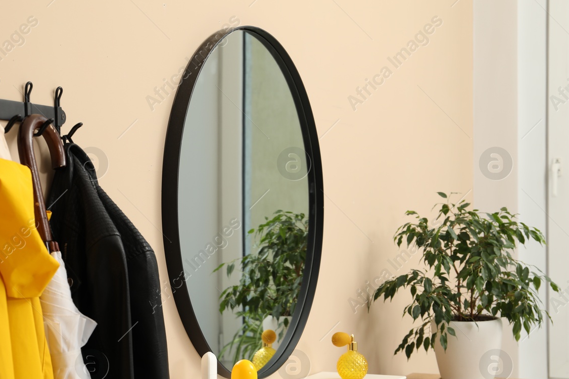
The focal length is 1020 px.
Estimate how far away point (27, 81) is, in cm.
173.3
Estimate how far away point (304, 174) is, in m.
2.475
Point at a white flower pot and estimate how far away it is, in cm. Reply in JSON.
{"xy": [468, 355], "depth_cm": 266.7}
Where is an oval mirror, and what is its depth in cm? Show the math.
Position in the image: (242, 199)
Edges: (240, 27), (259, 376)
Size in pixels = √((259 - 240)² + (376 - 27)²) = 350 px
True size ≈ 76.2 cm
Distance = focal length × true size / size in pixels = 1020 × 76.2 / 350 = 222.1 cm
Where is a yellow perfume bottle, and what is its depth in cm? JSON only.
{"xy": [349, 359], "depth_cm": 240.2}
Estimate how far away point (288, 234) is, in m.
2.402
